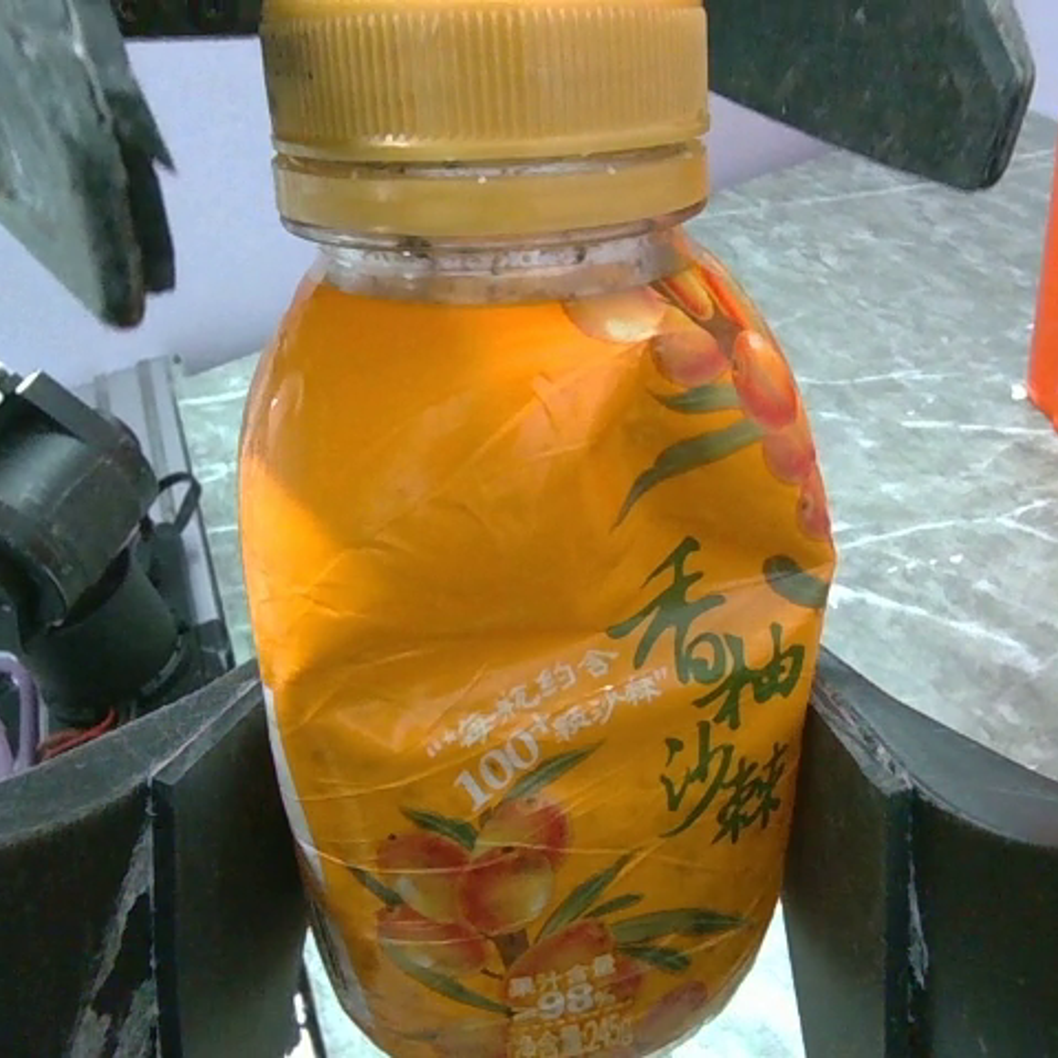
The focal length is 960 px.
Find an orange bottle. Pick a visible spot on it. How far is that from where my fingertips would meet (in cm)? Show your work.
Where the fingertips would meet: at (557, 645), depth ≈ 14.9 cm
Orange bottle: at (525, 554), depth ≈ 8.0 cm
Ahead = object depth - fingertip depth = 8.0 - 14.9 = -6.9 cm
Right of the fingertips ≈ 0.0 cm
Down from the fingertips ≈ -1.6 cm
Distance = √(ahead² + right² + down²) = √((-6.9)² + 0.0² + (-1.6)²) = 7.1 cm
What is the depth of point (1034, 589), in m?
0.425
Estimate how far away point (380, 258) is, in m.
0.078
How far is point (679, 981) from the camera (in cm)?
10.8
